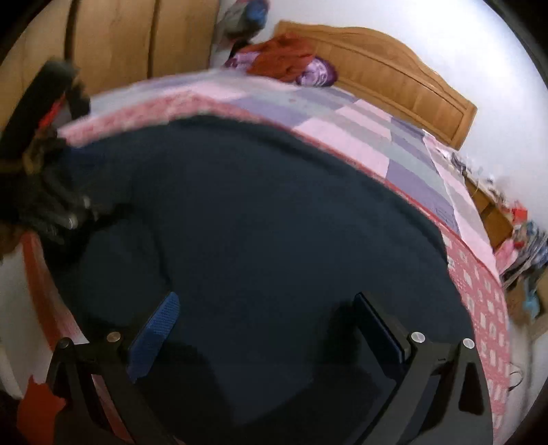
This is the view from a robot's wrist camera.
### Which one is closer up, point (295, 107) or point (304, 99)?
point (295, 107)

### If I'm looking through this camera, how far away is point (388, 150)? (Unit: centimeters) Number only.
65.1

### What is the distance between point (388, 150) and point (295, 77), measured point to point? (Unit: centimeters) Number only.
93.7

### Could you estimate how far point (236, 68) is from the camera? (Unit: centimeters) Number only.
120.7

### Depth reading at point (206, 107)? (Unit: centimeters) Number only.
51.4

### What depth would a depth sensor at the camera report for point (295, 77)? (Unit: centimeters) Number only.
113.9

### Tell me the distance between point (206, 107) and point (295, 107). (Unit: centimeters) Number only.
35.4

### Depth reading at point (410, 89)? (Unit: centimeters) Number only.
117.8

